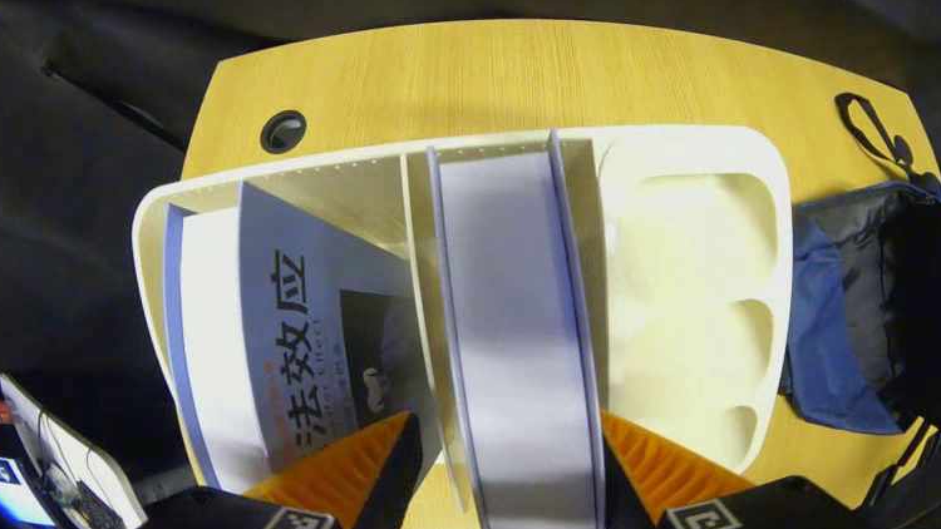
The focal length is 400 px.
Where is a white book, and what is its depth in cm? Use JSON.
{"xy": [507, 242], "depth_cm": 11.2}
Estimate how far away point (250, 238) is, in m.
0.092
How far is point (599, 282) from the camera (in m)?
0.162
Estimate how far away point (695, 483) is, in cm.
8.2
